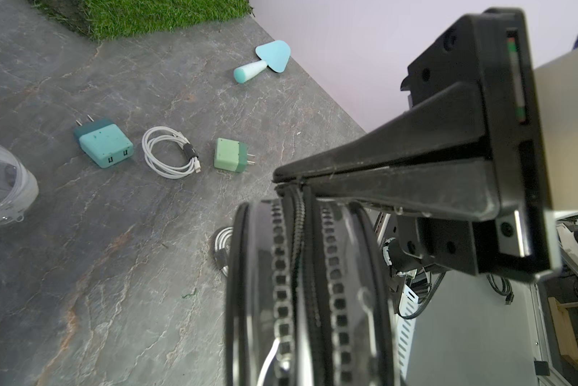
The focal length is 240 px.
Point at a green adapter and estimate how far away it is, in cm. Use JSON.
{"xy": [230, 158], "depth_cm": 37.0}
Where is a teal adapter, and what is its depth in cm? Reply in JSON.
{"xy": [104, 145], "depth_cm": 28.9}
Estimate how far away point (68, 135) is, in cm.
29.8
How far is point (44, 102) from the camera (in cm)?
29.9
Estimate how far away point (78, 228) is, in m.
0.266
